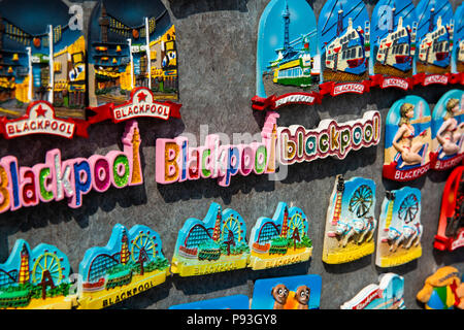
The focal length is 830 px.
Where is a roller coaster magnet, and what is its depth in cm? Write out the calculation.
Location: (122, 267)
Opposite edges: (78, 298), (160, 239)
Apparent size = sqrt((160 - 78)**2 + (298 - 239)**2) = 101 px
Actual size ~ 6.7 cm
Depth = focal length * actual size / apparent size = 830 * 6.7 / 101 = 55.1 cm
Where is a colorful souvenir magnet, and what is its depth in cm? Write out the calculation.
Location: (327, 138)
Opposite edges: (277, 150), (380, 128)
Apparent size = sqrt((380 - 277)**2 + (150 - 128)**2) = 105 px
Actual size ~ 8.1 cm
Depth = focal length * actual size / apparent size = 830 * 8.1 / 105 = 64.0 cm
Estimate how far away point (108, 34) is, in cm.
53.4
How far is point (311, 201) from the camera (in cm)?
65.8
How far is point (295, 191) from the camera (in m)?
0.646
